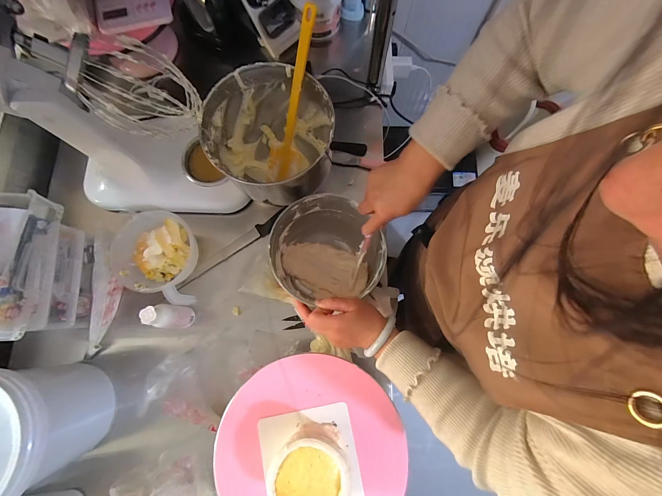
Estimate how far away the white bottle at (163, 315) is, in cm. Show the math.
Endpoints: (138, 316), (195, 316)
True size ≈ 10.8 cm
Size in the image = 195 − 138 = 57 px
Focal length ≈ 290 px
Depth = focal length × true size / size in the image = 290 × 10.8 / 57 = 54.9 cm
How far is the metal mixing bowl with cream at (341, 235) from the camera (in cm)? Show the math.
Endpoints: (268, 250), (387, 250)
True size ≈ 23.2 cm
Size in the image = 387 − 268 = 119 px
Depth = focal length × true size / size in the image = 290 × 23.2 / 119 = 56.5 cm
